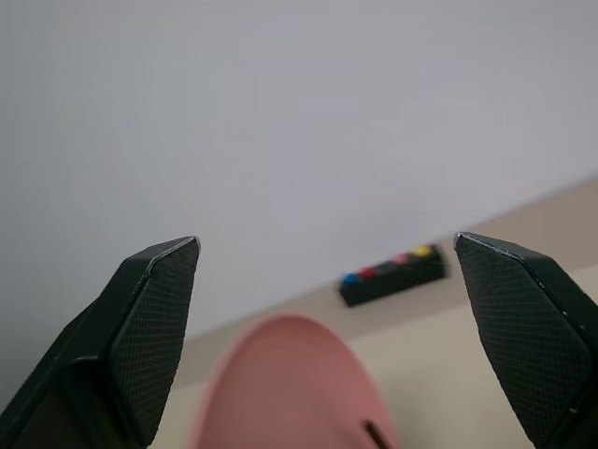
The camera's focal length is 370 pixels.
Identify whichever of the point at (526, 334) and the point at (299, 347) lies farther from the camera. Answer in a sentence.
Comparing the point at (526, 334) with the point at (299, 347), the object at greater depth is the point at (299, 347).
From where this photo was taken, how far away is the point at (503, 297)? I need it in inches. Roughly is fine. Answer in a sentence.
The z-distance from the camera to the point at (503, 297) is 3 inches.
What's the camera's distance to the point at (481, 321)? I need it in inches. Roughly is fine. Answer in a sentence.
The picture puts the point at (481, 321) at a depth of 4 inches.
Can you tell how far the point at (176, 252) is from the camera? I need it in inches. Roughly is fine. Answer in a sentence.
In this image, the depth of the point at (176, 252) is roughly 3 inches.
